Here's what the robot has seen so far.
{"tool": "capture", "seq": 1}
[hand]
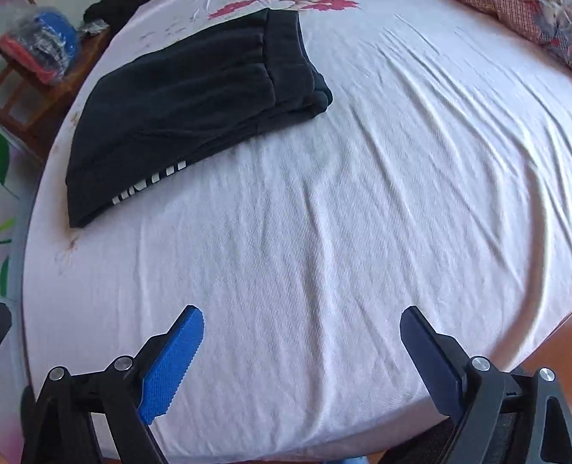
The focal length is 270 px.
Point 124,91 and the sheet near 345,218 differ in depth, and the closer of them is the sheet near 345,218.
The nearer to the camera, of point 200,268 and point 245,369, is point 245,369.
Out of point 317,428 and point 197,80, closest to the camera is point 317,428.
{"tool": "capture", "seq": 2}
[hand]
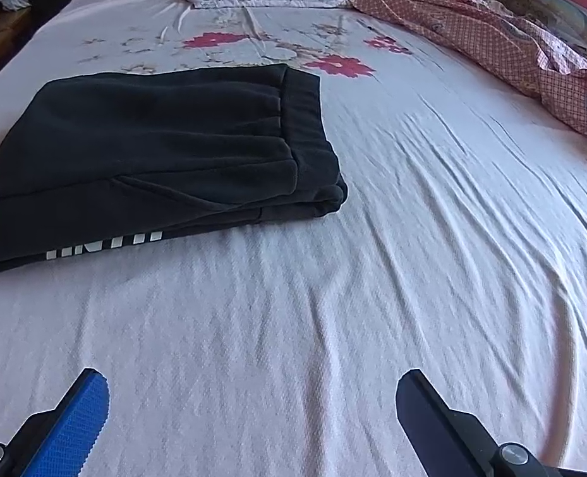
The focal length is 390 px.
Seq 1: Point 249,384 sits 16.5cm from the camera.
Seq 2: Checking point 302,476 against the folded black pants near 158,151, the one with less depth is point 302,476.
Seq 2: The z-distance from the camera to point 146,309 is 23.9cm.
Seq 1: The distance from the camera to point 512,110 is 21.8cm.
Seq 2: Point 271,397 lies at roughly 21.4cm from the camera.
